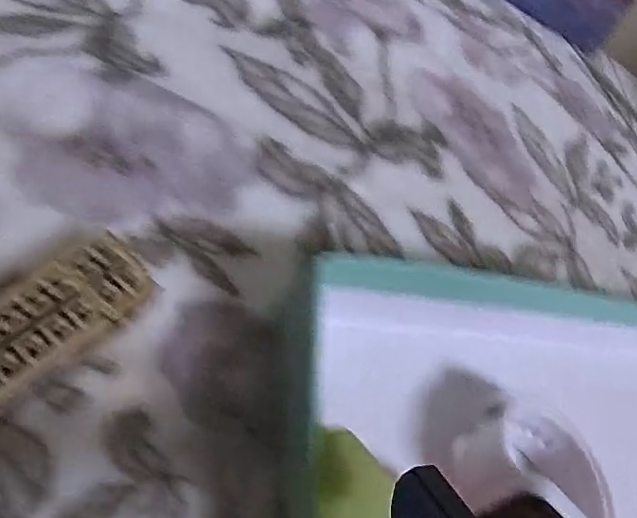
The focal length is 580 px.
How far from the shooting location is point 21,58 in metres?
0.164

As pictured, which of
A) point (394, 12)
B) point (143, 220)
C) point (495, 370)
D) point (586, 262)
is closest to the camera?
point (143, 220)

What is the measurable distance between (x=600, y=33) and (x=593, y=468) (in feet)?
1.150

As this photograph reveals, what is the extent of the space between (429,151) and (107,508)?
0.179 m

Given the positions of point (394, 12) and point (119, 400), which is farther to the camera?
point (394, 12)

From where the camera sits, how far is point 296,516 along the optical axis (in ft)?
0.393

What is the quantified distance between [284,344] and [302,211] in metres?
0.052

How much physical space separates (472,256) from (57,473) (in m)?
0.162

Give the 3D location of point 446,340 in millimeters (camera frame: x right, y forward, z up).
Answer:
(42, 186, -25)

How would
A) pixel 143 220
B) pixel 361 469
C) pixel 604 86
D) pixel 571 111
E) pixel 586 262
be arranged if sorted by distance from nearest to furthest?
pixel 361 469, pixel 143 220, pixel 586 262, pixel 571 111, pixel 604 86

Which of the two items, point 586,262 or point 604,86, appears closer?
point 586,262

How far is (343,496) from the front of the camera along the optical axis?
0.424ft

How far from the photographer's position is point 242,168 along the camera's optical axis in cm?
18.2

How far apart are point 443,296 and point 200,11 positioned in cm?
14.3

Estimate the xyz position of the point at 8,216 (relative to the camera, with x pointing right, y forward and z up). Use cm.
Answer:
(-8.2, 13.9, 1.3)

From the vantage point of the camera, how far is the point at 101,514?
0.381ft

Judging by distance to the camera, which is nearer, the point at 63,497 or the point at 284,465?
the point at 63,497

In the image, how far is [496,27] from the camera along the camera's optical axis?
33.8cm

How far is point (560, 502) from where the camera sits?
136 mm

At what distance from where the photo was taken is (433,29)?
0.291 meters

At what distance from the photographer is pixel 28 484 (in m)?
0.111

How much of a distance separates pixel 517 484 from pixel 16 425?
0.127 m

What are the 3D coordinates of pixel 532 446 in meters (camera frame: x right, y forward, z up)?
(0.073, 0.176, -0.058)
